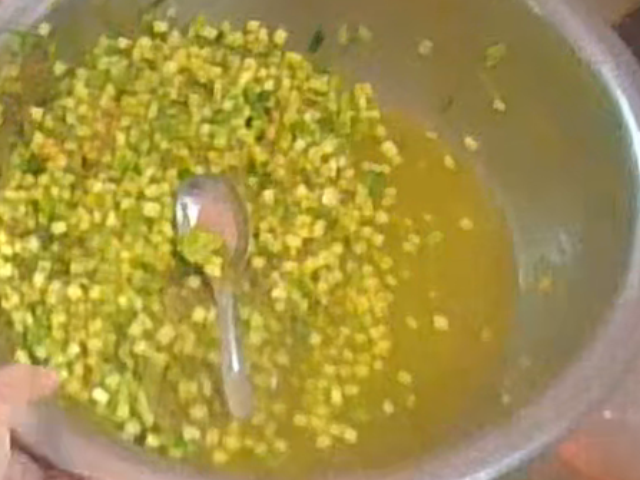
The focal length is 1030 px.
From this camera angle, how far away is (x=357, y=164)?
724 mm

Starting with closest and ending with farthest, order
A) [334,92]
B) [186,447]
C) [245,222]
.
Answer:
1. [186,447]
2. [245,222]
3. [334,92]

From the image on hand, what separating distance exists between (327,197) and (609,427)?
0.223m

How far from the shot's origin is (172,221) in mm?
666

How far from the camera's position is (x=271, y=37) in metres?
0.739

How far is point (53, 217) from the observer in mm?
628

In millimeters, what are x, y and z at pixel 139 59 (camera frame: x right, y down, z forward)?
(-123, -123, 693)

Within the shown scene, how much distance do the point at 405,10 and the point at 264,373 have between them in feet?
0.915

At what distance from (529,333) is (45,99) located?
33.7cm

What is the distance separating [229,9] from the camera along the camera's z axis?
72.2cm

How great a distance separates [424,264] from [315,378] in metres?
0.111

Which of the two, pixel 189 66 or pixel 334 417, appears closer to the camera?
pixel 334 417

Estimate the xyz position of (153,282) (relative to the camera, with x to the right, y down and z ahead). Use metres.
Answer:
(-0.104, 0.027, 0.639)

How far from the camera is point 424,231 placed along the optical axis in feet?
2.266

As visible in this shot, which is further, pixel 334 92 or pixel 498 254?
pixel 334 92

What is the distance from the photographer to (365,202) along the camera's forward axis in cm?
69.6

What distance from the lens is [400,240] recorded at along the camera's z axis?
68.3 cm

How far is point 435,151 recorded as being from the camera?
2.390ft

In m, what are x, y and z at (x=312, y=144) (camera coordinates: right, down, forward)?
(-0.005, -0.066, 0.703)

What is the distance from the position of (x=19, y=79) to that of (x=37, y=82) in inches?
0.55

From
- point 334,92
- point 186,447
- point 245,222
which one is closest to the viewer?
point 186,447

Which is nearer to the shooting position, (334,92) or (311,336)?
(311,336)

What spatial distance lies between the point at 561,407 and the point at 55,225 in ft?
1.038
